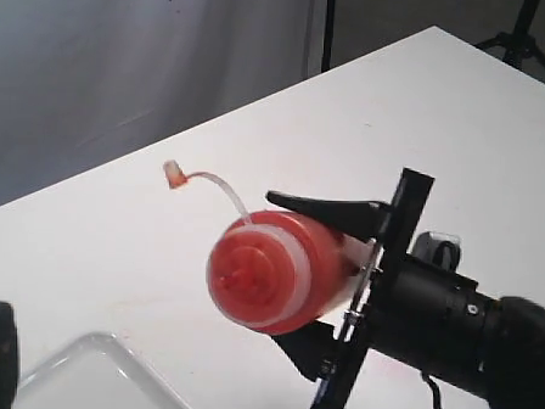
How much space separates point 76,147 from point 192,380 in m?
0.879

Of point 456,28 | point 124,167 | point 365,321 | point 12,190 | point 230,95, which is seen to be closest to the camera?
point 365,321

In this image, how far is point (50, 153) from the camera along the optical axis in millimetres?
1234

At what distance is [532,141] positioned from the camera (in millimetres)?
765

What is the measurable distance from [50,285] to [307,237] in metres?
0.382

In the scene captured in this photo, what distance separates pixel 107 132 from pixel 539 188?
90.4 centimetres

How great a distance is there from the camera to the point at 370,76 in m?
0.862

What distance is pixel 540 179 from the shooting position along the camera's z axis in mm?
715

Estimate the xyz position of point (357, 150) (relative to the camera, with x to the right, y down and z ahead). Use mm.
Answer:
(104, -67, 743)

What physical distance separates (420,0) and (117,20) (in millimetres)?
1805

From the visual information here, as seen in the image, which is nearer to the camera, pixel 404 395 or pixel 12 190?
pixel 404 395

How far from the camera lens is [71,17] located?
1119 millimetres

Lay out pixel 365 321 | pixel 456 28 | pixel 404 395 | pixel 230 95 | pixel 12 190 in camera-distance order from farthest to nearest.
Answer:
pixel 456 28, pixel 230 95, pixel 12 190, pixel 404 395, pixel 365 321

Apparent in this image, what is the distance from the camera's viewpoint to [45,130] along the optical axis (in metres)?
1.202

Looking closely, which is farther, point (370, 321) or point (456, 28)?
point (456, 28)

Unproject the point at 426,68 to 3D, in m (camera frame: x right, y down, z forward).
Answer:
(0.222, -0.196, 0.879)

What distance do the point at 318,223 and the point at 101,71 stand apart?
1.029 metres

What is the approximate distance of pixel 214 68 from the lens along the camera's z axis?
1.420 metres

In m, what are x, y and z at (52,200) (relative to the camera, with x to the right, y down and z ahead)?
(-0.243, -0.005, 0.657)

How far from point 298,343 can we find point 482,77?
667 mm

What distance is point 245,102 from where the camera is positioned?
5.113 feet

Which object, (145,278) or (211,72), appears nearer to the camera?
(145,278)

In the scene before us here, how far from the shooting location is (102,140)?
1.304 m
